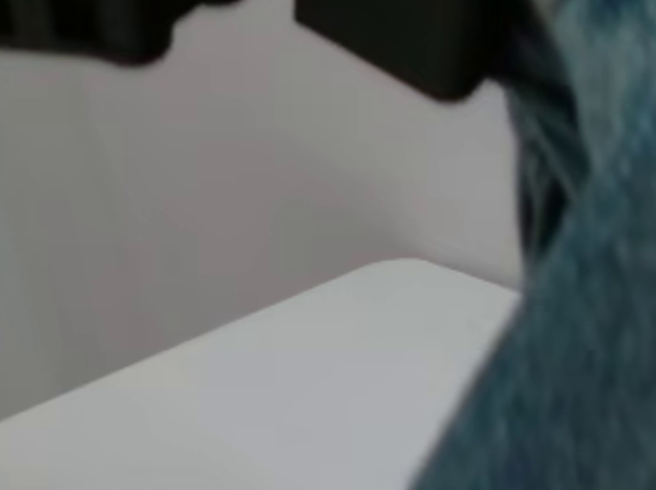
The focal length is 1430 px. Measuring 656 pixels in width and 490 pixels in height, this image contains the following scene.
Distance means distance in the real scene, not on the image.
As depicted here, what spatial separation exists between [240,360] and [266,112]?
0.590 feet

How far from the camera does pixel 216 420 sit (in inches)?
23.94

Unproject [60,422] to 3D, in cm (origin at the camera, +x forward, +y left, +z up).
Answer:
(64.4, 12.0, -7.9)

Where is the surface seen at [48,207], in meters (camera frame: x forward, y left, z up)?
(1.192, 0.233, 0.032)

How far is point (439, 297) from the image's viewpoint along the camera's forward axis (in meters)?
0.677

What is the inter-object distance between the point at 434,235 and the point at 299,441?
16.0 cm

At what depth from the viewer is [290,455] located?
561mm

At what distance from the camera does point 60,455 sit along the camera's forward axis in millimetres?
611

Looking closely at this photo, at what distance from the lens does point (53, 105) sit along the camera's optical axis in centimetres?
108.4

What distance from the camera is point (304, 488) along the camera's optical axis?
1.749ft

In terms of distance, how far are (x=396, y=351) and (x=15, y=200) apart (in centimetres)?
71.3

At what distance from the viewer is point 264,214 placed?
0.841 m

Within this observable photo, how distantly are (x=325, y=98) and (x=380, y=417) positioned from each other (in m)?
0.213

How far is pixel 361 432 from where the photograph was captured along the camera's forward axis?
0.566 meters

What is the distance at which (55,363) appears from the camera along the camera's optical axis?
1359 millimetres

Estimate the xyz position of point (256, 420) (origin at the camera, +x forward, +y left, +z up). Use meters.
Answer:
(0.598, 0.030, -0.073)

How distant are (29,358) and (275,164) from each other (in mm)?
622
